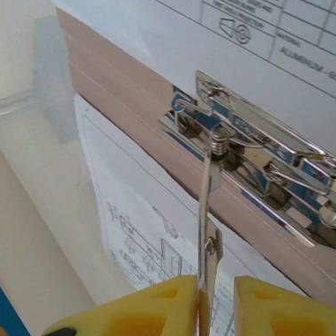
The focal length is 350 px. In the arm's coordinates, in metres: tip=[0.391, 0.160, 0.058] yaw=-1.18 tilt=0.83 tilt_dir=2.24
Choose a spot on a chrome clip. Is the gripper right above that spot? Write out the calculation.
Chrome clip: pixel (284, 168)
Spot straight below the gripper: (305, 216)
Error right in the picture ~ -0.010 m
Error up in the picture ~ 0.015 m
Picture right, in the arm's axes = (cos(yaw), sin(yaw)) = (cos(-1.18), sin(-1.18)) = (0.381, -0.925)
Picture up, in the arm's axes = (-sin(yaw), cos(yaw)) = (0.925, 0.381)
Move = error right * picture right + error up * picture up = -0.010 * (0.381, -0.925) + 0.015 * (0.925, 0.381) = (0.010, 0.015) m
Goal = tip + move = (0.391, 0.160) + (0.010, 0.015) = (0.401, 0.175) m
Distance to move = sqrt(0.010**2 + 0.015**2) = 0.018 m
Lined up (within 0.02 m)? 0.018 < 0.02, so yes
